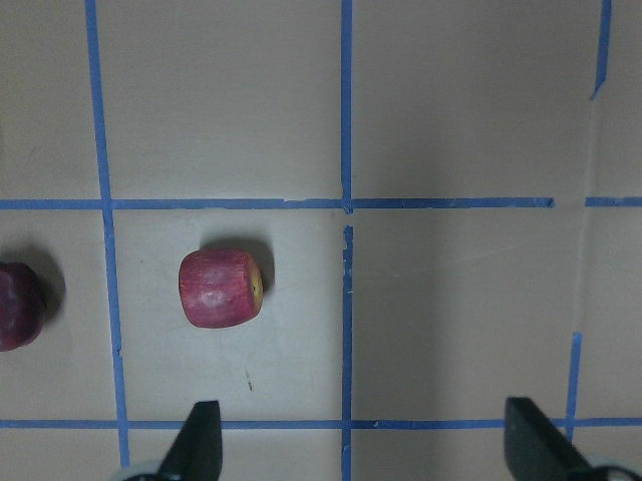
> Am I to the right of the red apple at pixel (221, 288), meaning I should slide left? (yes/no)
Yes.
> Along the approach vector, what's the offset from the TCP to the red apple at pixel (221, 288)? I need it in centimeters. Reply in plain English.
The approach depth from the fingertips to the red apple at pixel (221, 288) is about 24.8 centimeters.
